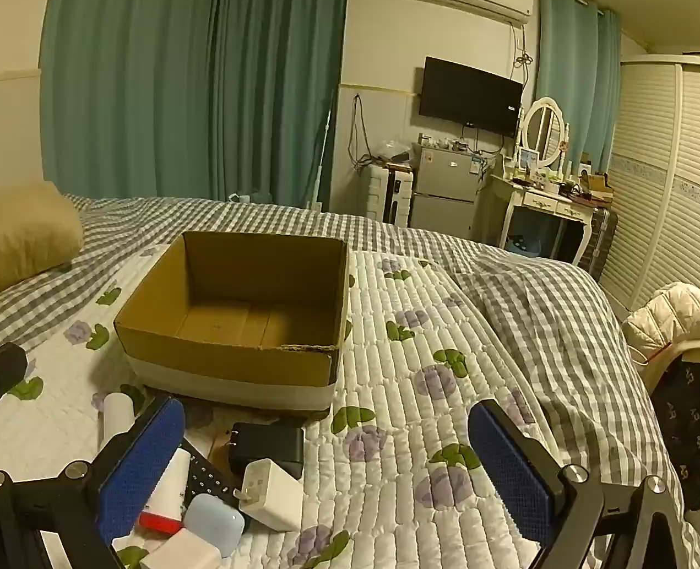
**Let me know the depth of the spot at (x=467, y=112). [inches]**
Roughly 80.3 inches

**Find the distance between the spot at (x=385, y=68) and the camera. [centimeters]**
Roughly 198.9 centimeters

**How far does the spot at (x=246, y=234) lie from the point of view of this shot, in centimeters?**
Roughly 41.3 centimeters

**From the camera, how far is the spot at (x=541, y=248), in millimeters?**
Roughly 2357 millimeters

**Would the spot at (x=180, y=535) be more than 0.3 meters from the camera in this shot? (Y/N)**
N

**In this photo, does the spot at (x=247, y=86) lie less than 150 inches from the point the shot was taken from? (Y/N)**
Y

